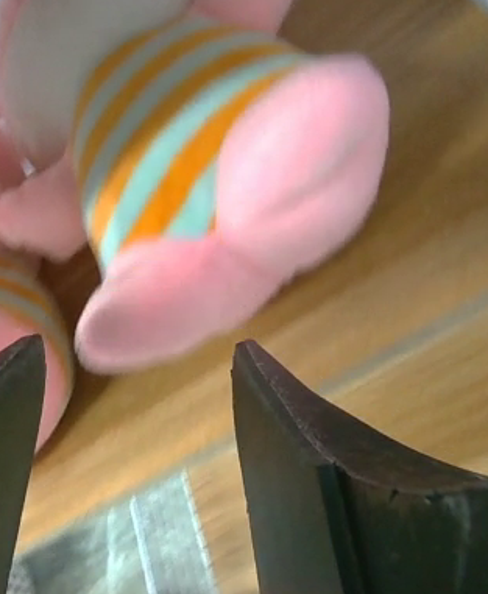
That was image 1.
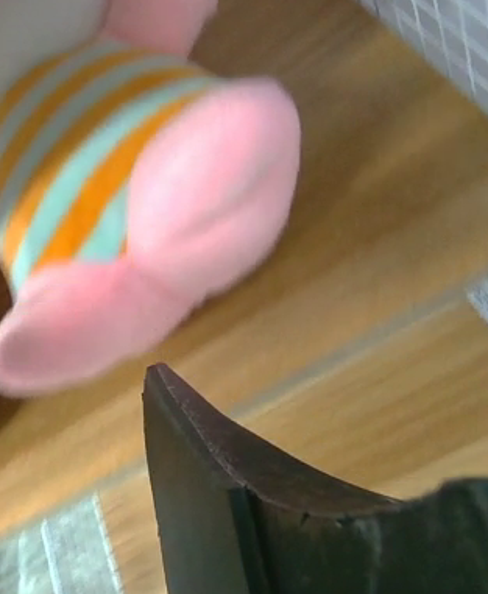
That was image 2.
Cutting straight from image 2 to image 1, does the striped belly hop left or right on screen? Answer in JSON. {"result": "right"}
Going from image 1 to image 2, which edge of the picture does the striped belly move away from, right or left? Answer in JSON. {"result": "right"}
